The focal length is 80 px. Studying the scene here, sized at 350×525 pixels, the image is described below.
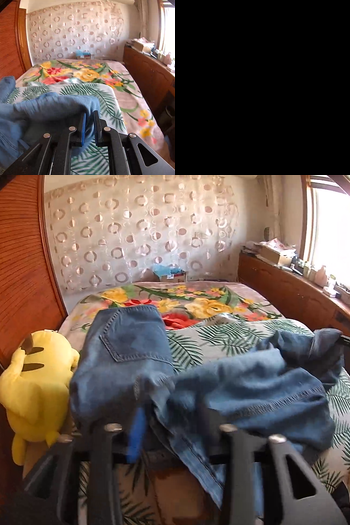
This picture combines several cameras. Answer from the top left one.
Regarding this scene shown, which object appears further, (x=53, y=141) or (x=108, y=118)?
(x=108, y=118)

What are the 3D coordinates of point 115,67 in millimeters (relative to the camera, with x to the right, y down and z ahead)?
(408, -304, 1193)

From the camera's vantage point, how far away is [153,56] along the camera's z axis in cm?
110.5

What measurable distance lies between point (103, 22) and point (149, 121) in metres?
1.91

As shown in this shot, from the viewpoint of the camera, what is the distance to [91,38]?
167.4 cm

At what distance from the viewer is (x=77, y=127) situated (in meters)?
0.08

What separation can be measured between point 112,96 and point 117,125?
138 millimetres

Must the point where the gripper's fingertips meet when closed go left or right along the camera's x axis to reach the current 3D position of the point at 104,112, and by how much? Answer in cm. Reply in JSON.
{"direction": "right", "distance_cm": 5.4}

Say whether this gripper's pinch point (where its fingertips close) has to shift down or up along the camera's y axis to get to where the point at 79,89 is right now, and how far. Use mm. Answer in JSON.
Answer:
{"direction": "up", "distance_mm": 39}

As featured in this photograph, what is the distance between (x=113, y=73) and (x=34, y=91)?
0.93 meters

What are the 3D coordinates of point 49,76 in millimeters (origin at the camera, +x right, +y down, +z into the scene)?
(-451, -141, 952)

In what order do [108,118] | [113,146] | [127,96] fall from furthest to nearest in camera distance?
[127,96] → [108,118] → [113,146]

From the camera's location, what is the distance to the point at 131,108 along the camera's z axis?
24.31 inches

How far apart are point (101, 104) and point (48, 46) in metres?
2.01

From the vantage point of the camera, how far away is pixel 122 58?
1.87m

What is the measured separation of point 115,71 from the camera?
109.9cm

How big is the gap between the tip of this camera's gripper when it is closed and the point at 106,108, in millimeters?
184

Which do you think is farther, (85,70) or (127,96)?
(85,70)

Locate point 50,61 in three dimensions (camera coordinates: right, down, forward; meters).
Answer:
(-0.599, -0.432, 1.238)

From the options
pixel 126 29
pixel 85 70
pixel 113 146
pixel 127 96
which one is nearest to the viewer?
pixel 113 146

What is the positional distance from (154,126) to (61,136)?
0.74m

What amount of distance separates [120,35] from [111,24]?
0.32 m

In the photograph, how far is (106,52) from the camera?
1.84 m

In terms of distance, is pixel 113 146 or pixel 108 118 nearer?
pixel 113 146

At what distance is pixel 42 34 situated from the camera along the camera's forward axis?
1.51 meters

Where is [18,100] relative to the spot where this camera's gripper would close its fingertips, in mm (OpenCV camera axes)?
(-329, 5, 175)

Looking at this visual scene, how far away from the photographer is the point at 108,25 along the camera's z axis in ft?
4.79
